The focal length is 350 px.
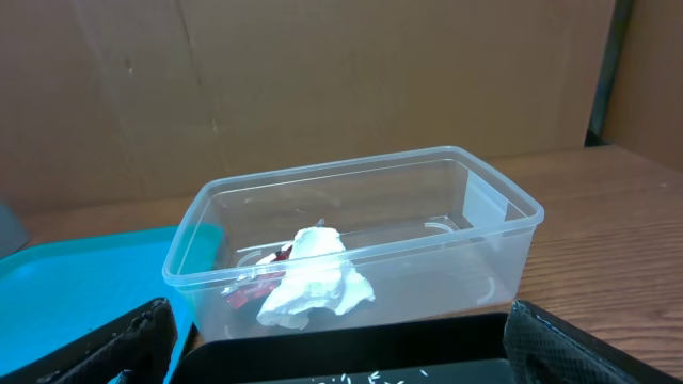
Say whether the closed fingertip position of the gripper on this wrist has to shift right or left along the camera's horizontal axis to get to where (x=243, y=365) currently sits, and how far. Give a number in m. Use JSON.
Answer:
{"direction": "left", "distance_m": 0.075}

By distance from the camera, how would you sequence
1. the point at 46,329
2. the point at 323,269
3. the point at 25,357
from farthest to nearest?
1. the point at 46,329
2. the point at 25,357
3. the point at 323,269

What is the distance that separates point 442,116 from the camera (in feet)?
1.97

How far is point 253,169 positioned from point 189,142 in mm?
115

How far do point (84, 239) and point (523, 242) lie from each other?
54.8 cm

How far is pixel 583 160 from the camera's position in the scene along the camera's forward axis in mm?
594

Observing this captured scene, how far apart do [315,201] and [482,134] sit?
358mm

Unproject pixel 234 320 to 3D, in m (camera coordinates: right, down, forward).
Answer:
(-0.087, 0.109, 0.289)

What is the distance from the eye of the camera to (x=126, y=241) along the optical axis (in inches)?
18.94

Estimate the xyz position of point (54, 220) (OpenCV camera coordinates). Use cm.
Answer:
(-49.1, 5.1, 59.3)

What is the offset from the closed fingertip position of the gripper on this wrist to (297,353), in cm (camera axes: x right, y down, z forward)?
(-3.2, 9.3, 17.6)

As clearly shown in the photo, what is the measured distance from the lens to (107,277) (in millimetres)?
422

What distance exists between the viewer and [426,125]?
0.61 metres

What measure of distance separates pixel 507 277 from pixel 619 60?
21.52 inches

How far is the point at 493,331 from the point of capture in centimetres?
26.9

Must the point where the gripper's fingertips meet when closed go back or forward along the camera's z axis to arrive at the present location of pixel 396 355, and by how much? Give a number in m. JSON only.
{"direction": "forward", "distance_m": 0.176}

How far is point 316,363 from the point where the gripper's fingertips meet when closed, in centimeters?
20.7

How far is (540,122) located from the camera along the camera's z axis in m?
0.62

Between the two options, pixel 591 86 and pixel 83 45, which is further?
pixel 591 86

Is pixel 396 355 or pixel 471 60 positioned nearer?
pixel 396 355

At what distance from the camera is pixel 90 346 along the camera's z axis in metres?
0.07

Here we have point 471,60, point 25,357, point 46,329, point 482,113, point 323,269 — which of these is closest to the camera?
point 323,269

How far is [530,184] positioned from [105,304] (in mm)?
596

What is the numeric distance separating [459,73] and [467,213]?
272mm

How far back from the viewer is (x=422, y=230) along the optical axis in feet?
1.48

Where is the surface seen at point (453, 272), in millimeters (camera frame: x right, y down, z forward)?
(97, 70, 294)

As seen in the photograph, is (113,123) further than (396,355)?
Yes
